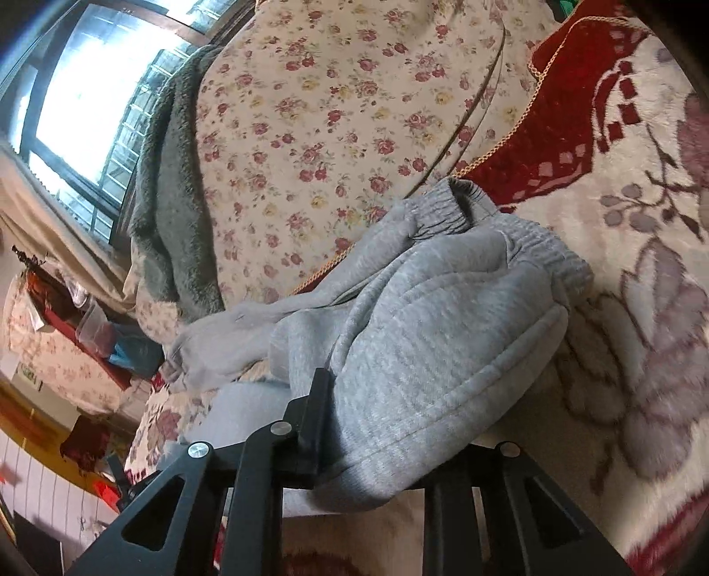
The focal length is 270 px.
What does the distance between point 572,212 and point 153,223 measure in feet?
2.647

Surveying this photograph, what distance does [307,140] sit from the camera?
39.6 centimetres

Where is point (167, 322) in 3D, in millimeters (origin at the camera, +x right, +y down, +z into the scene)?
(-598, 54, 746)

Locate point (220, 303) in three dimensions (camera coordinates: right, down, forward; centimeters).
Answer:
(-30.4, -0.6, 58.7)

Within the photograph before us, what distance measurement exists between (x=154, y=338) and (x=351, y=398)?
3.569 ft

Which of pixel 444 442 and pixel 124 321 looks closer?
pixel 444 442

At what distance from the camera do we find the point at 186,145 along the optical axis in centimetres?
42.4

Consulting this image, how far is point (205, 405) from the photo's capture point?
23.61 inches

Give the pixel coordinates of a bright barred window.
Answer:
[88,80]

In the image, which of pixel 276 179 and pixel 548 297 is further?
pixel 276 179

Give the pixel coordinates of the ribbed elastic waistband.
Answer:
(470, 208)

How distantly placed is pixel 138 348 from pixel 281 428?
1263 mm

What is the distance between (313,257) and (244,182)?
206mm

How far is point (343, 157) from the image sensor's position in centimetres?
38.4

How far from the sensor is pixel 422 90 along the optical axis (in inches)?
11.94

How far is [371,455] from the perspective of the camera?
0.228ft

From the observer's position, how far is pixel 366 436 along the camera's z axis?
0.246ft

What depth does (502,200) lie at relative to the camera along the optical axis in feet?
0.889

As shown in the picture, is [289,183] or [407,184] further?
[289,183]
